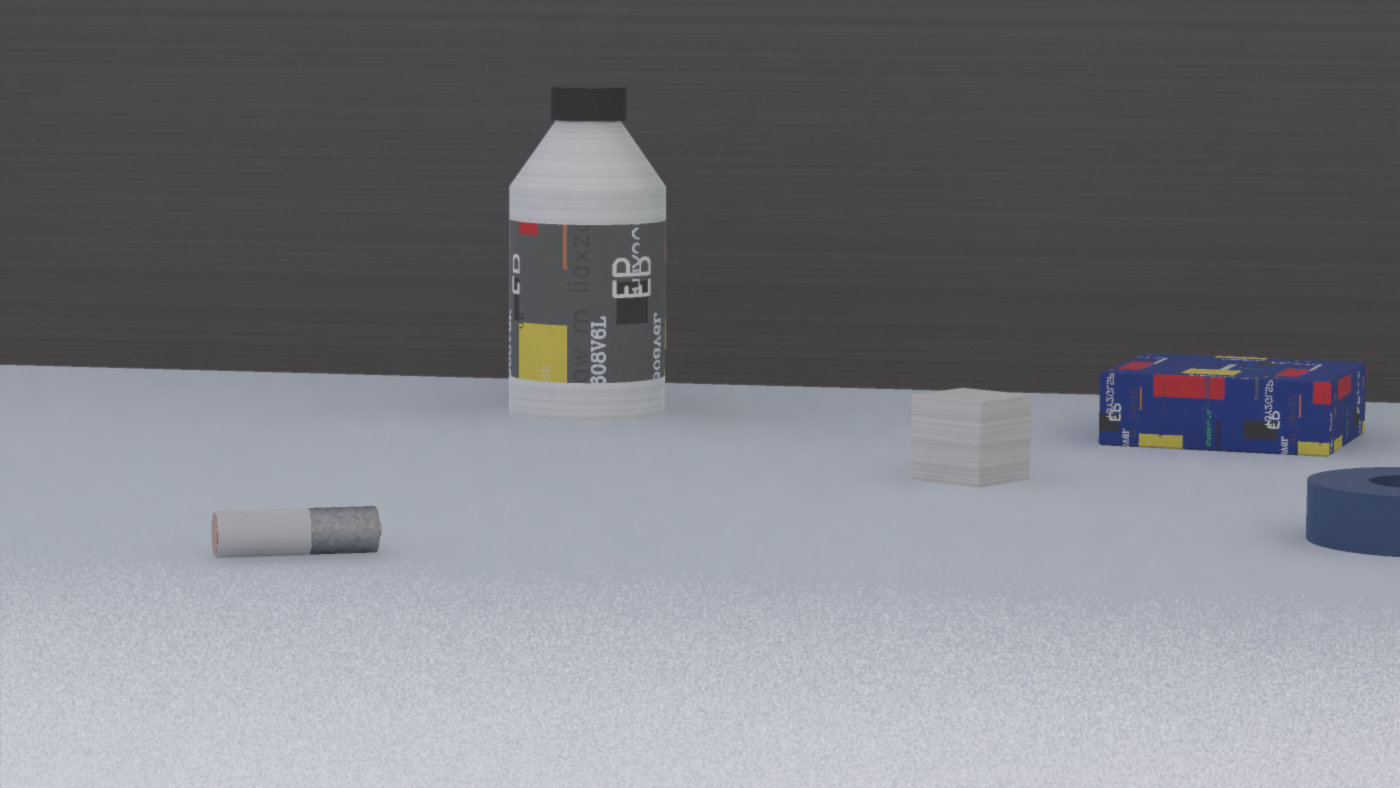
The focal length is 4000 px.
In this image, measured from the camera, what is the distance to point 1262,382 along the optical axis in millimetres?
1478

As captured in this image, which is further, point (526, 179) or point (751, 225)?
point (751, 225)

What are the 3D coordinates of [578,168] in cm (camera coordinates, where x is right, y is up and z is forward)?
(-4.7, 8.8, 155.5)

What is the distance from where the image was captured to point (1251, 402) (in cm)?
148.0

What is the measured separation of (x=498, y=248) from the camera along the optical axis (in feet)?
6.049

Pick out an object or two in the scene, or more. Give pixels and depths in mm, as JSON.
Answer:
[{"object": "cube", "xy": [970, 437], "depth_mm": 1386}, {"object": "battery", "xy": [295, 531], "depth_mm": 1218}]

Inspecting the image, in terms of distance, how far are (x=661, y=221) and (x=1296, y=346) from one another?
35.8 centimetres

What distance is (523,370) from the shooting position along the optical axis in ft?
5.150

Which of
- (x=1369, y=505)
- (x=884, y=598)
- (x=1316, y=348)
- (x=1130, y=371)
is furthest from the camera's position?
(x=1316, y=348)

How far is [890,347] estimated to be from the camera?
5.968 ft

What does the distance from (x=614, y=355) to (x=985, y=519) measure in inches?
11.18

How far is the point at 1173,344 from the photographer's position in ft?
5.898

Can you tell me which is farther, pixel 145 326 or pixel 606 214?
pixel 145 326

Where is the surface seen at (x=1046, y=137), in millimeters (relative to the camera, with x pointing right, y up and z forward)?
(155, 115, 1797)

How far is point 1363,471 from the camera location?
1294 millimetres

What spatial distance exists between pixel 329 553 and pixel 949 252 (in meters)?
0.636

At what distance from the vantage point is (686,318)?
183.3 cm
